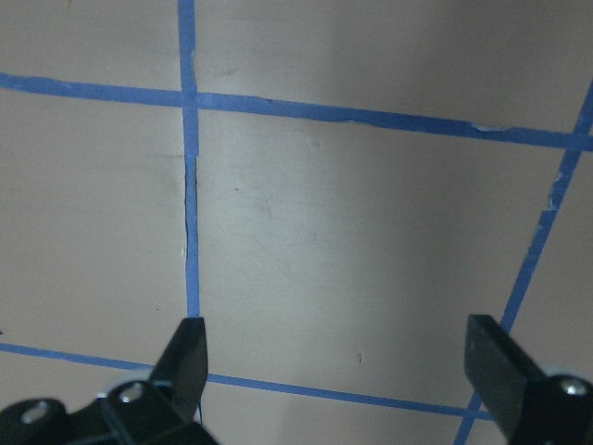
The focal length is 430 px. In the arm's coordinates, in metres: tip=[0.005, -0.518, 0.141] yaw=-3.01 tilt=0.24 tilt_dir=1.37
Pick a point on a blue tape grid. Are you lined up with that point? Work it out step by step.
Blue tape grid: pixel (575, 143)
Where the gripper would land: (341, 189)
Offset right in the image: about 0.141 m
Offset up in the image: about 0.032 m
Image right, in the arm's axes = (cos(yaw), sin(yaw)) = (cos(-3.01), sin(-3.01)) = (-0.991, -0.131)
Image up, in the arm's axes = (-sin(yaw), cos(yaw)) = (0.131, -0.991)
Move = offset right * image right + offset up * image up = 0.141 * (-0.991, -0.131) + 0.032 * (0.131, -0.991) = (-0.136, -0.050) m
New position = tip + move = (0.005, -0.518) + (-0.136, -0.050) = (-0.131, -0.568) m
Length of the move = sqrt((-0.136)^2 + (-0.050)^2) = 0.145 m
Lined up (within 0.02 m)? 0.145 >= 0.02, so no
